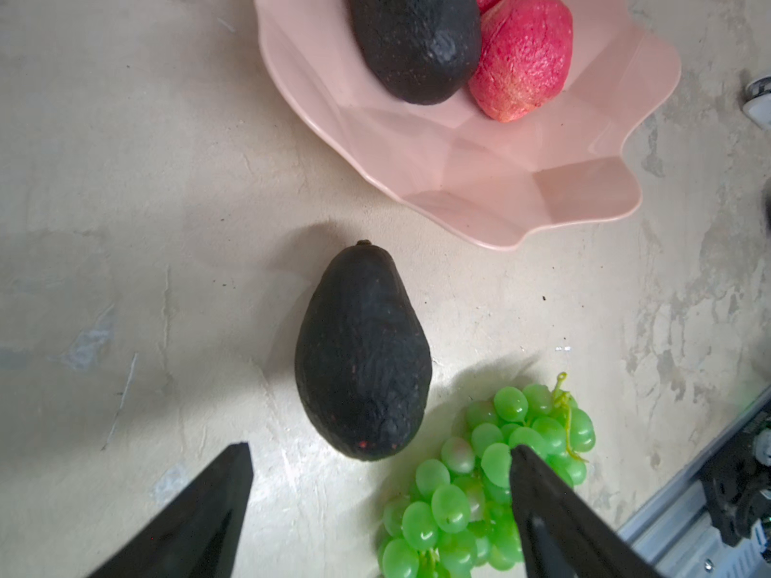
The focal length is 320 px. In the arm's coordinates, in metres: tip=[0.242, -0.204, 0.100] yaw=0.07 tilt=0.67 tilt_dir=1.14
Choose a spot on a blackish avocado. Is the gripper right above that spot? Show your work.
Blackish avocado: pixel (362, 360)
Where the gripper would land: (343, 428)
Error right in the image ~ 0.008 m
Error up in the image ~ 0.025 m
Image right, in the arm's axes = (cos(yaw), sin(yaw)) = (cos(0.07), sin(0.07)) = (0.998, 0.070)
Image up, in the arm's axes = (-sin(yaw), cos(yaw)) = (-0.070, 0.998)
Move = error right * image right + error up * image up = 0.008 * (0.998, 0.070) + 0.025 * (-0.070, 0.998) = (0.006, 0.026) m
New position = tip + move = (0.242, -0.204) + (0.006, 0.026) = (0.248, -0.178) m
Distance to move = sqrt(0.006**2 + 0.026**2) = 0.027 m
Lined up (within 0.02 m)? 0.027 >= 0.02, so no
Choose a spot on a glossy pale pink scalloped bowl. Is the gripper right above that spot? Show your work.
Glossy pale pink scalloped bowl: pixel (500, 181)
Where the gripper would land: (343, 428)
Error right in the image ~ 0.100 m
Error up in the image ~ 0.115 m
Image right, in the arm's axes = (cos(yaw), sin(yaw)) = (cos(0.07), sin(0.07)) = (0.998, 0.070)
Image up, in the arm's axes = (-sin(yaw), cos(yaw)) = (-0.070, 0.998)
Move = error right * image right + error up * image up = 0.100 * (0.998, 0.070) + 0.115 * (-0.070, 0.998) = (0.092, 0.122) m
New position = tip + move = (0.242, -0.204) + (0.092, 0.122) = (0.334, -0.082) m
Distance to move = sqrt(0.092**2 + 0.122**2) = 0.153 m
Lined up (within 0.02 m)? 0.153 >= 0.02, so no
